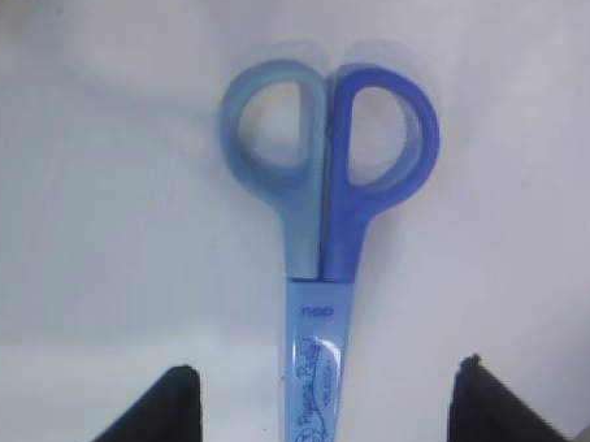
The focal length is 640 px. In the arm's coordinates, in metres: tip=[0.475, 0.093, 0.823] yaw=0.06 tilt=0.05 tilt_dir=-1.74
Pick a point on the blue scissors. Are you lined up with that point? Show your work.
Blue scissors: at (326, 211)
Where the gripper would land: (326, 288)
Error right in the image ≈ 0.000 m
Error up in the image ≈ 0.020 m
Image right, in the arm's axes = (cos(yaw), sin(yaw)) = (cos(0.06), sin(0.06)) = (0.998, 0.060)
Image up, in the arm's axes = (-sin(yaw), cos(yaw)) = (-0.060, 0.998)
Move = error right × image right + error up × image up = 0.000 × (0.998, 0.060) + 0.020 × (-0.060, 0.998) = (-0.001, 0.020) m
New position = tip + move = (0.475, 0.093) + (-0.001, 0.020) = (0.474, 0.113) m
Distance to move = √((-0.001)² + 0.020²) = 0.02002 m
Lined up (within 0.02 m)? 0.02002 ≥ 0.02, so no
